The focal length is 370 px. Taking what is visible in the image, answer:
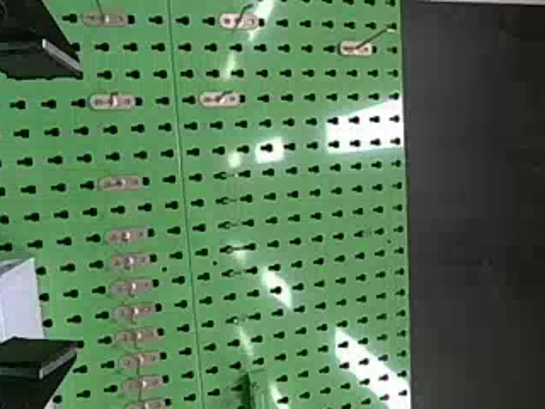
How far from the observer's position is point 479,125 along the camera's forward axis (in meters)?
0.980

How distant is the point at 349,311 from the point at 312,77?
0.512 m

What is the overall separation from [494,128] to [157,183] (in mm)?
873

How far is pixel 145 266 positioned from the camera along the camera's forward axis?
694mm

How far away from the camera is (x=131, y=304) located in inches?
27.20

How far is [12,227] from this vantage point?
0.623m

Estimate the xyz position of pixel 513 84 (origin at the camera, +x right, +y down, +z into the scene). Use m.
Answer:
(0.636, -0.318, 1.003)

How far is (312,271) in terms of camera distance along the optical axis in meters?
0.795

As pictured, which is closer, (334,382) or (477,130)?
(334,382)

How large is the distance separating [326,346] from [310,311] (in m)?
0.097

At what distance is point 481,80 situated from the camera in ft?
3.198

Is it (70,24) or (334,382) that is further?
(334,382)

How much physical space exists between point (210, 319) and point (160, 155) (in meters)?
0.340

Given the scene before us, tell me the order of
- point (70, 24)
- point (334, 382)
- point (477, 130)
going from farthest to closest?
1. point (477, 130)
2. point (334, 382)
3. point (70, 24)

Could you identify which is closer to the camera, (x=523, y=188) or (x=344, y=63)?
(x=344, y=63)

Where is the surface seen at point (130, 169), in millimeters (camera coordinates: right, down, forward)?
(-267, -65, 675)

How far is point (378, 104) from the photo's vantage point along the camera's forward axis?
81.1 cm

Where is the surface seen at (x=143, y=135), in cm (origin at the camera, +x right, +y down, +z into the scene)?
(-24.2, -12.9, 67.7)

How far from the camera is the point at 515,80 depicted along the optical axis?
100.5 centimetres

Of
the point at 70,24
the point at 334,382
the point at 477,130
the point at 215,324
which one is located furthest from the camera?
the point at 477,130

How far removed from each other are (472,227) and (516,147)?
0.251m

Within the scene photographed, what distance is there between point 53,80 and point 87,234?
0.279m

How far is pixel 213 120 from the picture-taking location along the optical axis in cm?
71.2
